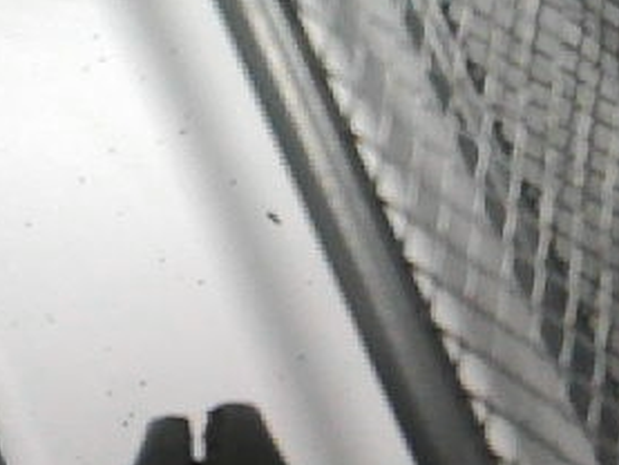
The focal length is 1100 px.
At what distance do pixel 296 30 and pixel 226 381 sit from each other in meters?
0.064

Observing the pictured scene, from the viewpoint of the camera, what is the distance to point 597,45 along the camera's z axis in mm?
206

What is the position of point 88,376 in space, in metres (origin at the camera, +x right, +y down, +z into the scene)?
(-0.040, 0.026, 0.197)

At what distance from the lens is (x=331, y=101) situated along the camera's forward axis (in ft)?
0.625

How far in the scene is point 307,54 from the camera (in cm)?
19.0

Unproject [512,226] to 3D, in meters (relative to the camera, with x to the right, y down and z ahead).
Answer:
(0.037, -0.001, 0.205)

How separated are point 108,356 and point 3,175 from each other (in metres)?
0.038

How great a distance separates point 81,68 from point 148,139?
18mm

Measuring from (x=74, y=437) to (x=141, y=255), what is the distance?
0.035 metres

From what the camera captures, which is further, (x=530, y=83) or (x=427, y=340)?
(x=530, y=83)

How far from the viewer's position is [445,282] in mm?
203

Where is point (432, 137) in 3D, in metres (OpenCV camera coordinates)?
(0.022, -0.017, 0.202)

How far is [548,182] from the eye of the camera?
0.674 ft

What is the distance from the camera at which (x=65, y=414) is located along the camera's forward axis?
19.7 cm

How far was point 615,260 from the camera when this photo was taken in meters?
0.207

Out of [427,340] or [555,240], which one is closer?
[427,340]

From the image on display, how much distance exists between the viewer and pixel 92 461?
7.76 inches

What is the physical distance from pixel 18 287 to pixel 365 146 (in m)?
0.067

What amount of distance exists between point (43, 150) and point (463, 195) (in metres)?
0.077

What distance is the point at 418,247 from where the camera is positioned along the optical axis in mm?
202
